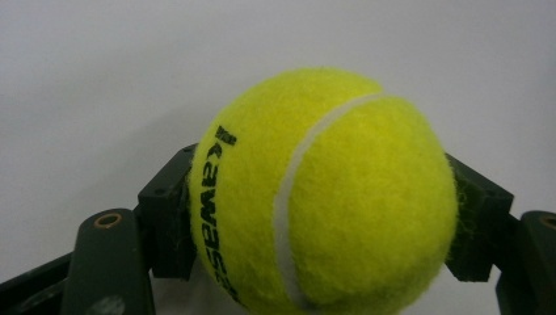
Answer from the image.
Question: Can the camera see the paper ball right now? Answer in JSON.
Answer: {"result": false}

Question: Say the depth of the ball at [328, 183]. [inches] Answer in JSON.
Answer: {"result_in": 1.7}

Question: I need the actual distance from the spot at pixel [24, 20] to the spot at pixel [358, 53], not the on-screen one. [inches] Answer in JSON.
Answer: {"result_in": 6.2}

